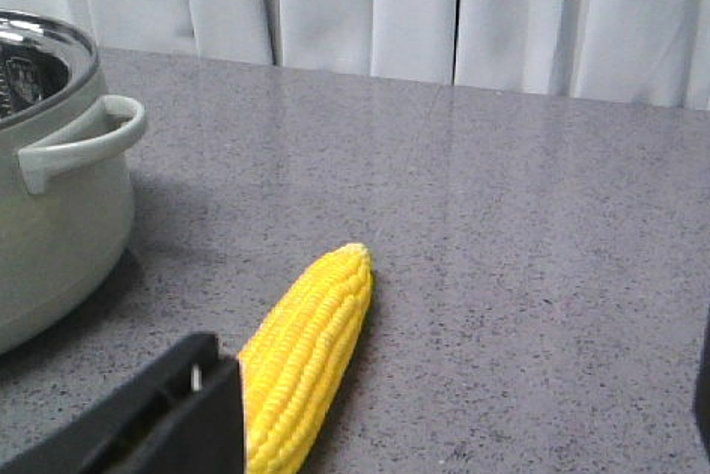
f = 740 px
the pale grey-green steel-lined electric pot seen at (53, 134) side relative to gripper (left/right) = left
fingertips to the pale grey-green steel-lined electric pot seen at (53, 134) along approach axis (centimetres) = 25
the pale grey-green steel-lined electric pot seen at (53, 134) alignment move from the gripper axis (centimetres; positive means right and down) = [-20, 4]
